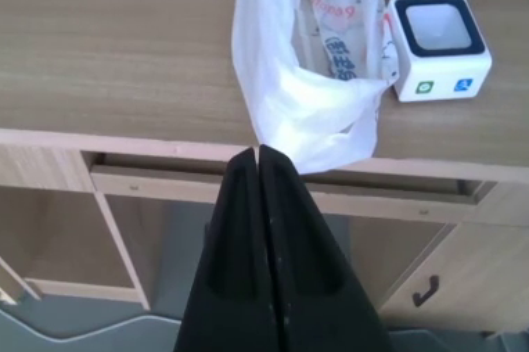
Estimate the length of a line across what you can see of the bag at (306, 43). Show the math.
Actual span ~ 19.7 cm
Endpoints: (233, 61), (388, 24)
Span in pixels = sqrt((388 - 233)**2 + (61 - 24)**2) = 159 px
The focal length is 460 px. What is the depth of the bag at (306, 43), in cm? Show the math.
Depth = focal length * actual span / span in pixels = 460 * 19.7 / 159 = 57.0 cm
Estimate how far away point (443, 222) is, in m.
0.64
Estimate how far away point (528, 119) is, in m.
0.53
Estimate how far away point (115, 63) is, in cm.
57.8
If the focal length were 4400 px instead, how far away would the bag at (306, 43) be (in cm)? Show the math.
Depth = focal length * actual span / span in pixels = 4400 * 19.7 / 159 = 545.2 cm
